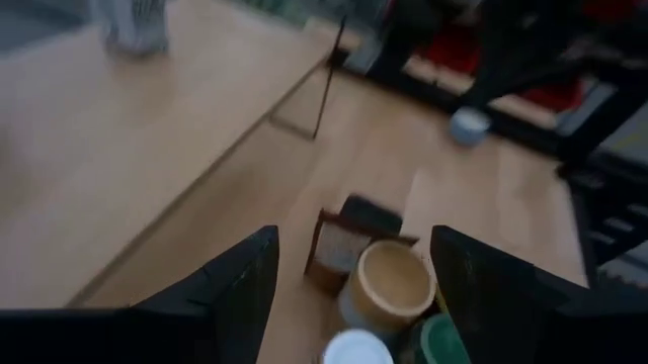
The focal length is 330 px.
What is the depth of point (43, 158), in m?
0.199
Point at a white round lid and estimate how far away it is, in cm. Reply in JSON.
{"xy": [354, 348], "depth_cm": 20.2}
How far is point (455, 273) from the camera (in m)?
0.090
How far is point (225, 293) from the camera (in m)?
0.064
